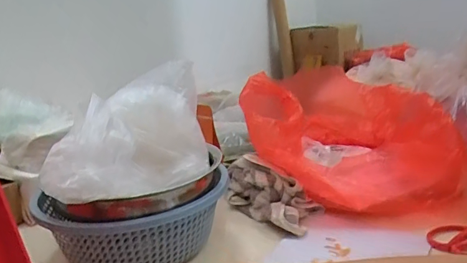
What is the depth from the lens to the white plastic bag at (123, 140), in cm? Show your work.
Opposite edges: (39, 173), (206, 143)
Physical size parallel to the image plane ≈ 24.3 cm
Size in pixels = √((206 - 39)² + (173 - 143)²) = 170 px
Focal length ≈ 430 px
Distance from the camera = focal length · physical size / size in pixels = 430 · 24.3 / 170 = 61.5 cm
